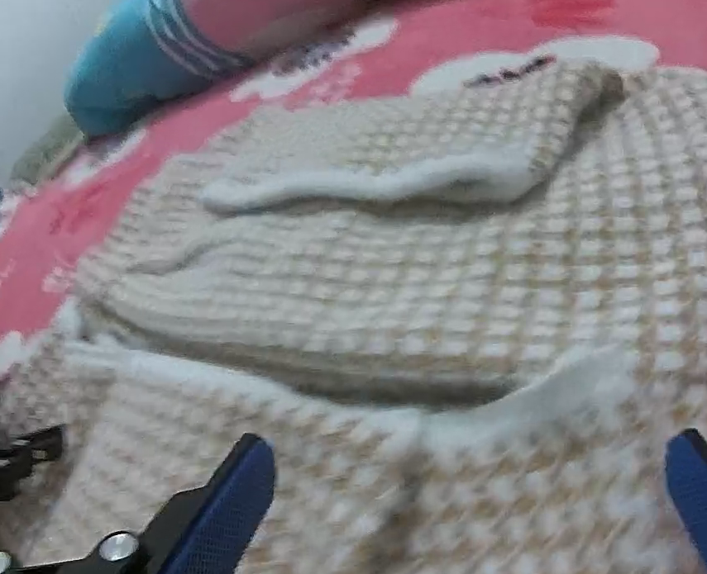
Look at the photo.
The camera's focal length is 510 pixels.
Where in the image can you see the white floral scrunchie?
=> not in frame
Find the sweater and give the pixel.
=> (461, 257)
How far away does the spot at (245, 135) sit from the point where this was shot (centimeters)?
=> ~36.8 cm
